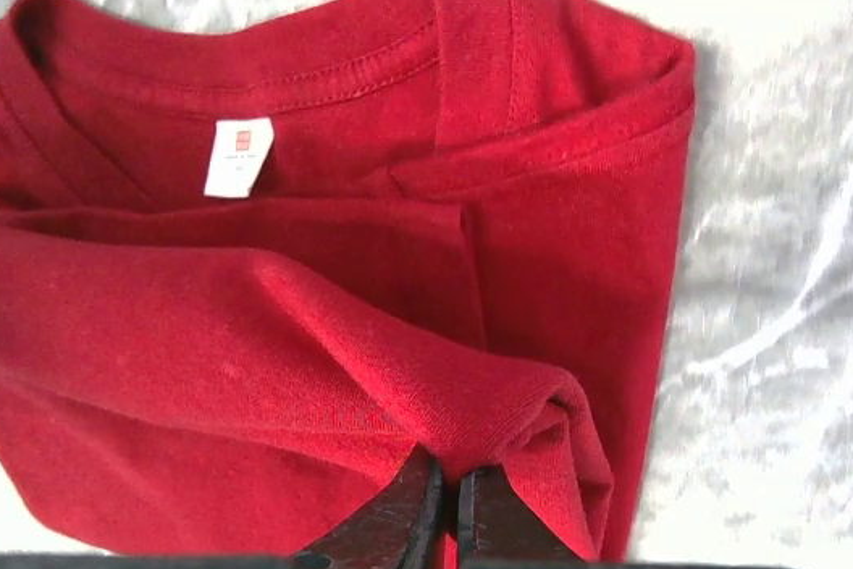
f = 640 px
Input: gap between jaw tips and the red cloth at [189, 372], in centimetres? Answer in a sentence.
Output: It's 7.0 cm.
